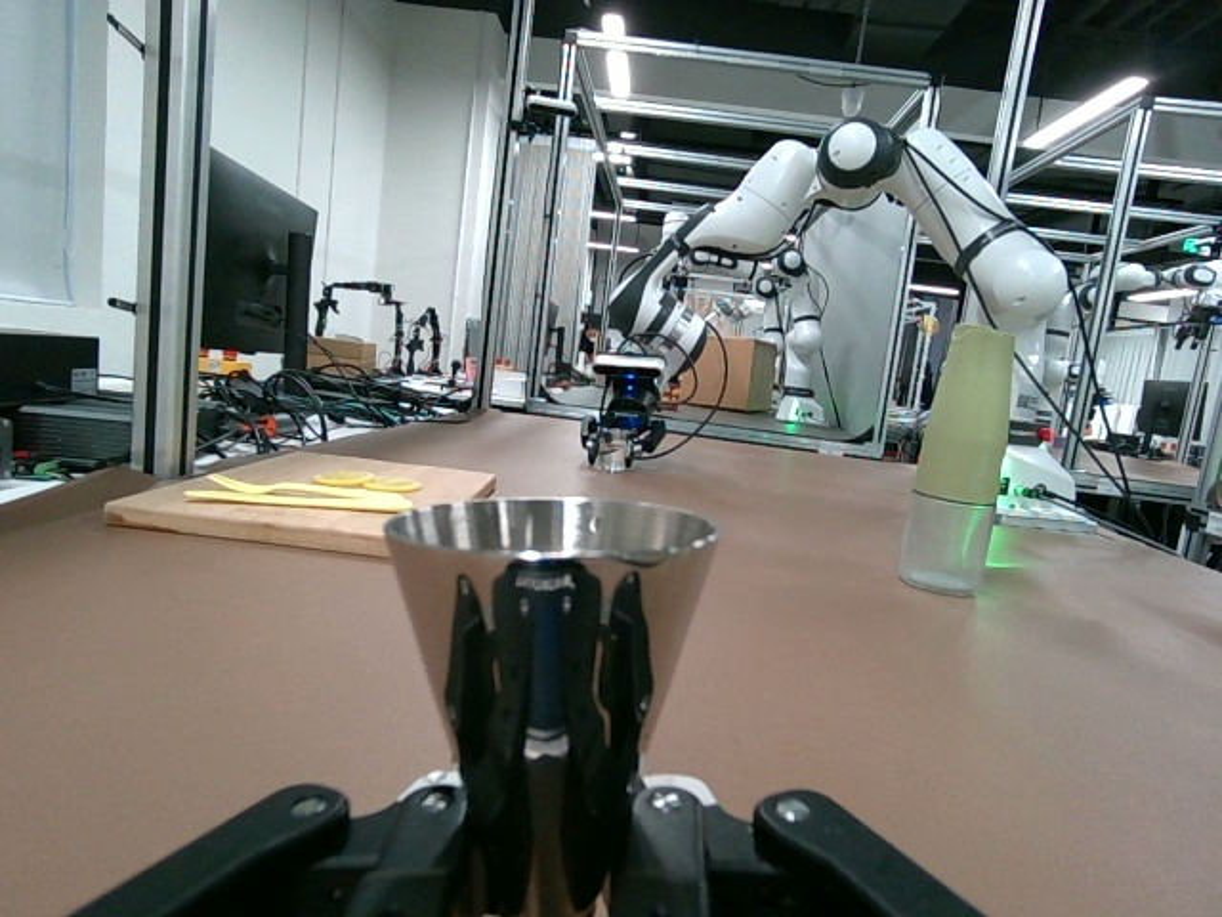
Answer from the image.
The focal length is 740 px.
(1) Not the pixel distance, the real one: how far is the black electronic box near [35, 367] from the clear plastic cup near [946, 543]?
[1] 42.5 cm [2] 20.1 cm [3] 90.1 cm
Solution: 3
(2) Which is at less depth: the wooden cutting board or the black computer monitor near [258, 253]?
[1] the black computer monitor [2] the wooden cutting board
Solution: 2
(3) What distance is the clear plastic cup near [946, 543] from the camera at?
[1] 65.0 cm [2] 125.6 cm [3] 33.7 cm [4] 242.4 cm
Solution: 1
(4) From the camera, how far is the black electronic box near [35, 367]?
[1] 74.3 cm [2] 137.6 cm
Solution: 1
